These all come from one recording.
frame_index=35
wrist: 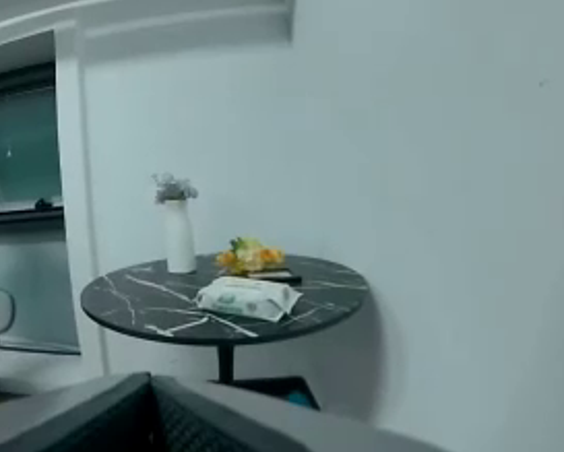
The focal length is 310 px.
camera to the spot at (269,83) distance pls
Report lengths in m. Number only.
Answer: 1.31
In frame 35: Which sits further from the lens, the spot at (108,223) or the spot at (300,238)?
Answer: spot at (300,238)
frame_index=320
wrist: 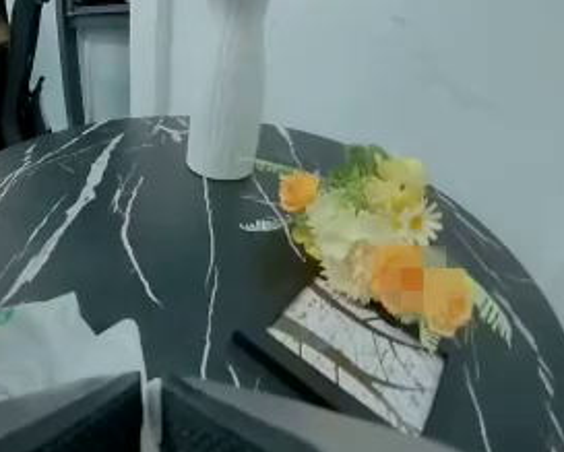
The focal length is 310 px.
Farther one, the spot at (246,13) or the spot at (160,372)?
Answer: spot at (246,13)
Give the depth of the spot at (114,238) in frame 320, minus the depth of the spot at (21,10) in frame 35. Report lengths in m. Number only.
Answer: -0.70
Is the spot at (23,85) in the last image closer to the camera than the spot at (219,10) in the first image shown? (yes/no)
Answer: Yes.
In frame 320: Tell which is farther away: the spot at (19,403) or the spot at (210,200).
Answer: spot at (210,200)
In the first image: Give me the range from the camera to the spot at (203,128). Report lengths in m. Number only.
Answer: 1.25
